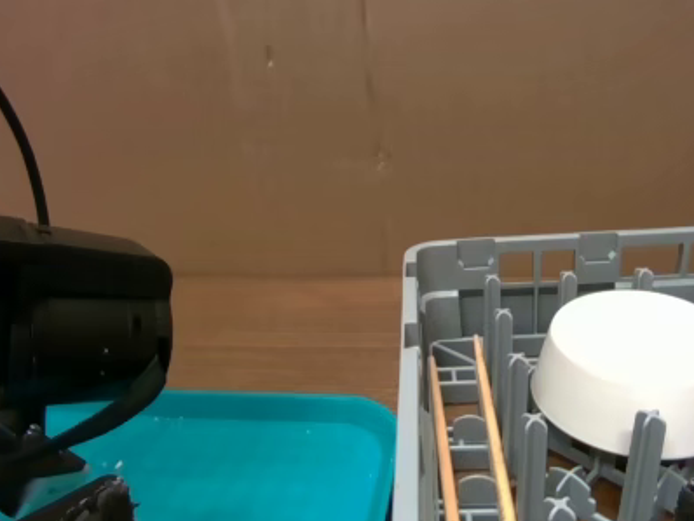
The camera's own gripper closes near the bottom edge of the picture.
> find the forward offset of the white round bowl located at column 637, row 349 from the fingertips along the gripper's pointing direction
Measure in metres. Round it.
~0.19 metres.
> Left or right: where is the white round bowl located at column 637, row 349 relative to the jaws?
Right.
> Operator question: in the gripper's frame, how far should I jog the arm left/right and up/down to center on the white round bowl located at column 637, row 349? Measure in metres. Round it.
Right 0.12 metres, down 0.08 metres.
